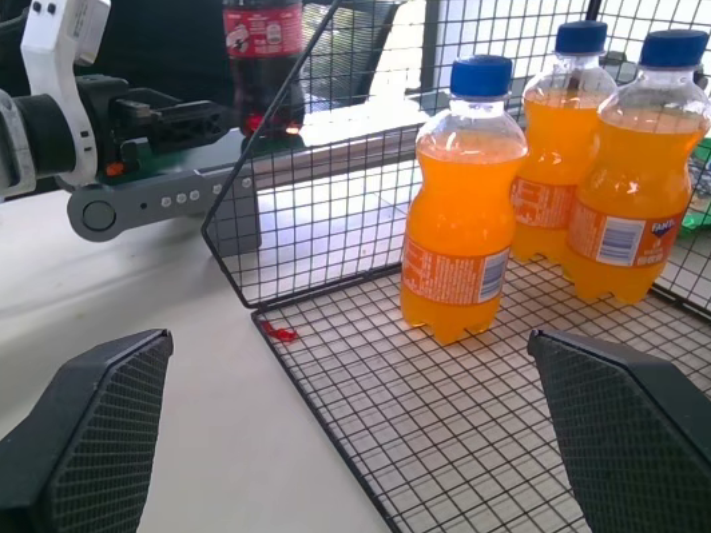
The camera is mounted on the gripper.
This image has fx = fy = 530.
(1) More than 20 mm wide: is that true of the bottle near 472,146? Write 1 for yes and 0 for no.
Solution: 1
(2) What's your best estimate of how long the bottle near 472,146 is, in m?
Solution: 0.161 m
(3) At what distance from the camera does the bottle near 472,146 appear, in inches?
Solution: 10.5 in
